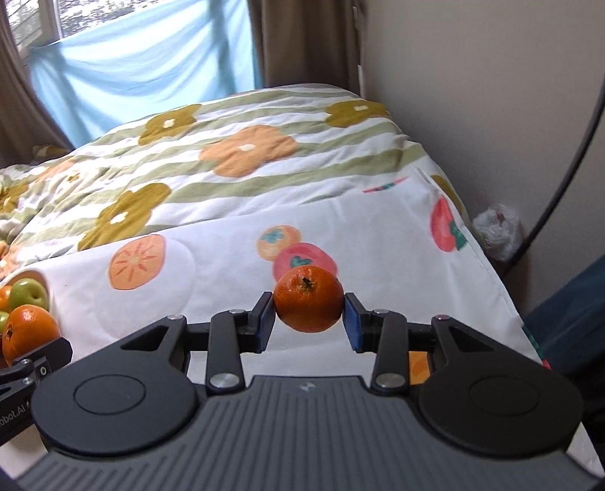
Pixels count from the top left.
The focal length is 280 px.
How far away does the spot at (394, 283) sit from the point where this was shot? Reply in plain English. Answer: The camera is 24.6 centimetres from the spot at (394, 283).
Estimate, in the real 3D scene, the distance from the spot at (394, 283) to the spot at (355, 247). Reply in plain English. Answer: Best guess: 5.6 centimetres.
Estimate the real-world distance between the spot at (514, 258) and the spot at (418, 412). Reply in plain English. Answer: About 57.7 centimetres.
